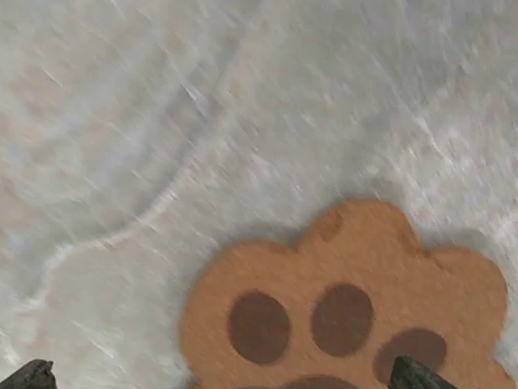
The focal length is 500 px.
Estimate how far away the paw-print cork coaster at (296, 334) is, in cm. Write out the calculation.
Real span ≈ 10.1 cm
Edges: (183, 353), (491, 353)
Span in the image = 491 - 183 = 308 px
Distance from the camera = focal length × real span / span in the image = 500 × 10.1 / 308 = 16.4 cm
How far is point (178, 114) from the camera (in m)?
0.153
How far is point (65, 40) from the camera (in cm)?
14.9
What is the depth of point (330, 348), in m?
0.160
